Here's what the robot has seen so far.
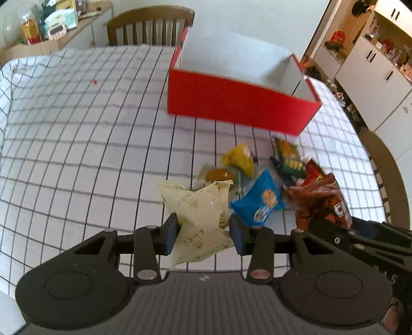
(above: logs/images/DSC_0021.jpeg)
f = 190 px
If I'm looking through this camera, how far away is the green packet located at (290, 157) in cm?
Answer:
30.5
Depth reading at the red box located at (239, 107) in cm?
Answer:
32.6
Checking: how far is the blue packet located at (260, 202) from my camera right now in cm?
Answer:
25.1
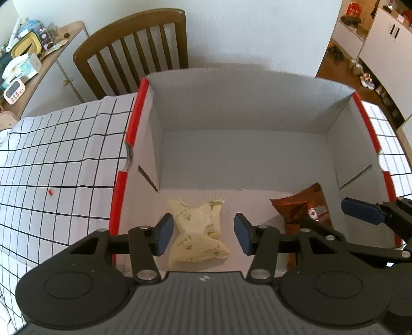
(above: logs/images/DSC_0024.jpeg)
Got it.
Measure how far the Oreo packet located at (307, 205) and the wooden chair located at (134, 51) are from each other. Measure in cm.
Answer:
80.8
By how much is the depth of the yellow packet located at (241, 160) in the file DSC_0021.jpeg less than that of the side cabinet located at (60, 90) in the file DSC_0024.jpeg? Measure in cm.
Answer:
23.8
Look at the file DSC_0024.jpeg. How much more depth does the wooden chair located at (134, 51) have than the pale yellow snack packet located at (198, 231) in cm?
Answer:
45.9
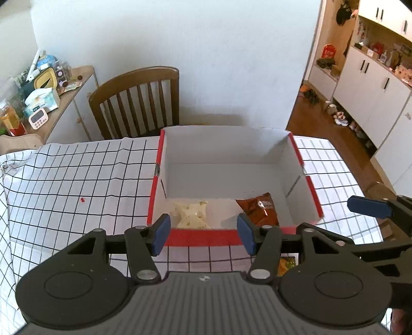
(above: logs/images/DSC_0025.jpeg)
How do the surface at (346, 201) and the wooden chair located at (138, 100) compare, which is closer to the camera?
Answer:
surface at (346, 201)
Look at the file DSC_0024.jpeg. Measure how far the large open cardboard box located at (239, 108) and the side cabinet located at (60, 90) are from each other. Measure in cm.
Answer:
67.8
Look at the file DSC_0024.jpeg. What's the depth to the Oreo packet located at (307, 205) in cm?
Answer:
18.6
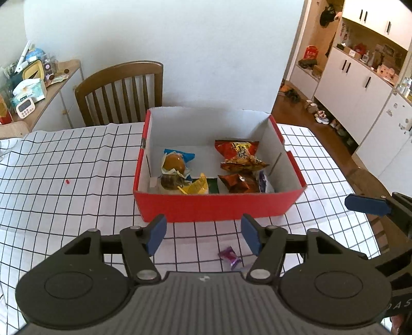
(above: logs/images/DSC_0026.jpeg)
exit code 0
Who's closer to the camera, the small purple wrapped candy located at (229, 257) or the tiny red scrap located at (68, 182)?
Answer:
small purple wrapped candy
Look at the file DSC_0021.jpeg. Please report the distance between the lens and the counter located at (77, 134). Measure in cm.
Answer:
30.3
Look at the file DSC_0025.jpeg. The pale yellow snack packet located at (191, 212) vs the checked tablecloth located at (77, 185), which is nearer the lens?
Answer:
pale yellow snack packet
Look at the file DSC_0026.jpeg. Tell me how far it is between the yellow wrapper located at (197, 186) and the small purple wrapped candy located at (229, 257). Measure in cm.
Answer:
13.4
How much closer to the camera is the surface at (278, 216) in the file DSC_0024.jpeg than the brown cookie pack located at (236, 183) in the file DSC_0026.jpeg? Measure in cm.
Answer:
13.8
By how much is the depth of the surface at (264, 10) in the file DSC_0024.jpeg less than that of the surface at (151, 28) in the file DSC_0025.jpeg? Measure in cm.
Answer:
11.5
